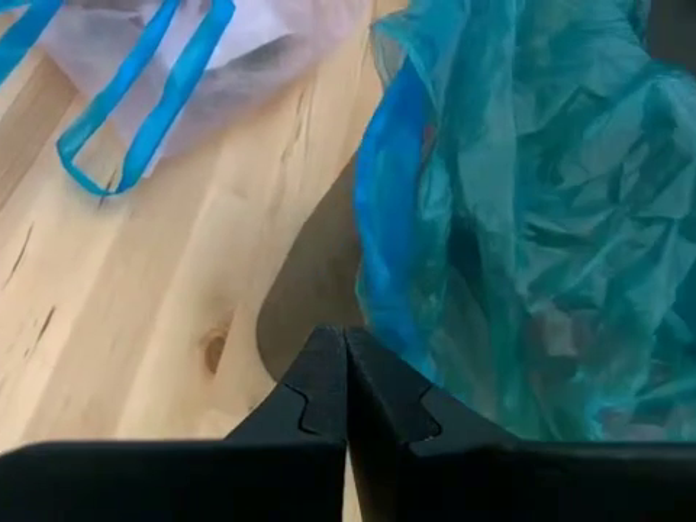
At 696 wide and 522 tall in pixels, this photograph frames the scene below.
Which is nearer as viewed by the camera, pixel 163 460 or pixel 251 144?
pixel 163 460

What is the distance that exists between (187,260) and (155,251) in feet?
0.07

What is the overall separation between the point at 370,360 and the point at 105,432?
22.9cm

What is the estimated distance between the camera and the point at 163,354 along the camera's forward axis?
276mm

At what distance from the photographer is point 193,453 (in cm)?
3.4

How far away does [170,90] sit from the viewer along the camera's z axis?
0.27 meters

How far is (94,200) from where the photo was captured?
28.4cm

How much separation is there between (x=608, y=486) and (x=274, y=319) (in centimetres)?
29.0

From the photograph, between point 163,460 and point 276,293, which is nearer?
point 163,460

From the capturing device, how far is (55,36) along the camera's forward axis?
278 mm

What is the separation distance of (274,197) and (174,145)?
0.08 meters

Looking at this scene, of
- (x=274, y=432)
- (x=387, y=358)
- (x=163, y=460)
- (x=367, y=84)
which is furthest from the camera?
(x=367, y=84)

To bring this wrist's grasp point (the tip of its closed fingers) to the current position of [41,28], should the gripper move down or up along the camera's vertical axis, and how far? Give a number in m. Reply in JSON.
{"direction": "up", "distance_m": 0.143}

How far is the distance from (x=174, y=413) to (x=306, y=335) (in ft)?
0.33

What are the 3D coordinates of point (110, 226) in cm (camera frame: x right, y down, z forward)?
(-15.0, -2.2, 28.4)

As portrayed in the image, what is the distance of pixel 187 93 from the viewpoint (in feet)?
0.91

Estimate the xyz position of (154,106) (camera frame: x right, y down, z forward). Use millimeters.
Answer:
(-118, -94, 277)

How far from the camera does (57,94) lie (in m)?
0.29

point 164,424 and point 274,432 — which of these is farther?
point 164,424

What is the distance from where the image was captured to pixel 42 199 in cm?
26.9

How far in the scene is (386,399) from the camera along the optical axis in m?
0.07

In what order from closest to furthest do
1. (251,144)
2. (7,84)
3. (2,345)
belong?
(2,345) → (7,84) → (251,144)

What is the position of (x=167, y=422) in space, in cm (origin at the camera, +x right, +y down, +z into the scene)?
(-10.6, 9.5, 26.5)

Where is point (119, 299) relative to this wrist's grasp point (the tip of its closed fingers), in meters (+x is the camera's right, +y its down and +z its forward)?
(-0.139, 0.003, 0.164)

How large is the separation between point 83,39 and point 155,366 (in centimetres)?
21.0

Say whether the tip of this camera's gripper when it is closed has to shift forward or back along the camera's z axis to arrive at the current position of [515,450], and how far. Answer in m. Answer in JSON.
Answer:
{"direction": "back", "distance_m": 0.071}

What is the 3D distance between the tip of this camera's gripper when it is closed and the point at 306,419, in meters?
0.05
